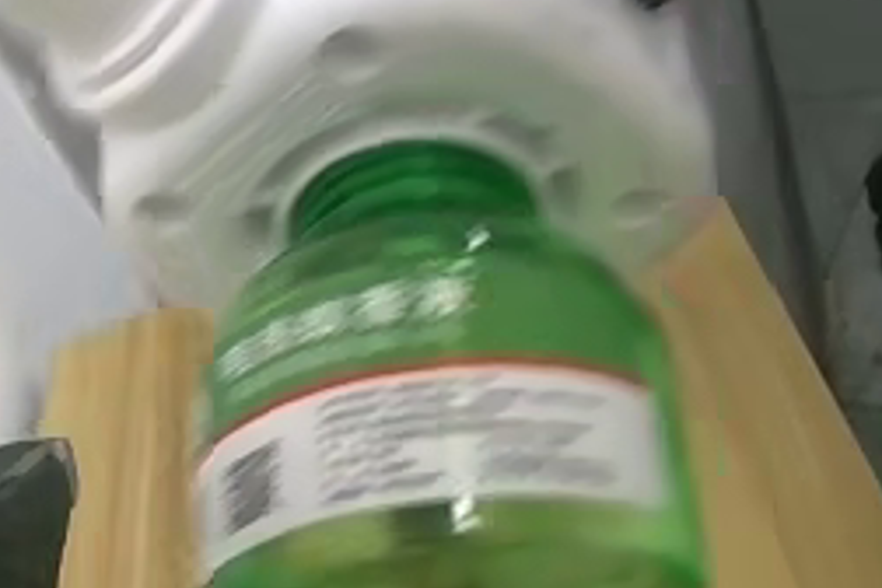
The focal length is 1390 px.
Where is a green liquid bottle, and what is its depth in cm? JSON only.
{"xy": [442, 470], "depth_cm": 9.6}
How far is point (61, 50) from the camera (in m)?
0.12
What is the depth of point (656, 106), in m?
0.12
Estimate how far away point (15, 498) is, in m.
0.09
